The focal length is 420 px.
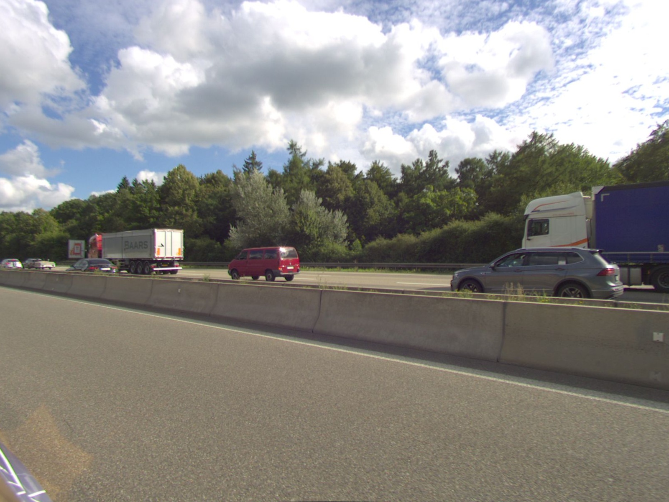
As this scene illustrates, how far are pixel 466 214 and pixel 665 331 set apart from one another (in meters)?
55.2

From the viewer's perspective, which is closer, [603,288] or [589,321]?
[589,321]

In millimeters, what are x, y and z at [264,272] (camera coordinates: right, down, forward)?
(-3962, 1143, 23445)

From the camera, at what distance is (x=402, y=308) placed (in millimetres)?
6874

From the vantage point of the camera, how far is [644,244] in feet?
51.4

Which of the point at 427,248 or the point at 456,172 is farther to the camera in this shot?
the point at 456,172

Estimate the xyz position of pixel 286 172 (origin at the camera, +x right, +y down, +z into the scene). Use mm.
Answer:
(-8882, -13911, 76405)

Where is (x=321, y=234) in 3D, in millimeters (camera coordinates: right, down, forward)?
(-1521, -1833, 48779)

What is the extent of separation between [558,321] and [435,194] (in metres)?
56.4

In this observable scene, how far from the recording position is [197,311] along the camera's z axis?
10575 millimetres

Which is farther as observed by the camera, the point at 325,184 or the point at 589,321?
the point at 325,184

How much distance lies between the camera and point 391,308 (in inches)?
275

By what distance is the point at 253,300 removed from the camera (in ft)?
30.9

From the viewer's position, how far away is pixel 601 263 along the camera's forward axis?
10.8 meters

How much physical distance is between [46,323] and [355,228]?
49.2m

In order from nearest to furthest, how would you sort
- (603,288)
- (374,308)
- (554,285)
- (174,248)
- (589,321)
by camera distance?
(589,321), (374,308), (603,288), (554,285), (174,248)

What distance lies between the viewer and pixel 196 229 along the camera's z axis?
68.9 m

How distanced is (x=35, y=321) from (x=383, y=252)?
33947 millimetres

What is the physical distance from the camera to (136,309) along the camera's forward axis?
39.0ft

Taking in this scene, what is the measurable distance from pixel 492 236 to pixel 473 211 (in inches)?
919

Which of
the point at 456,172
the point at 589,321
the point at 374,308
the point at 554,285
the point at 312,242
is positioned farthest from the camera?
the point at 456,172

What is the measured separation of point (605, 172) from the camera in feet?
169

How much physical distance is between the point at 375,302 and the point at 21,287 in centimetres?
2222
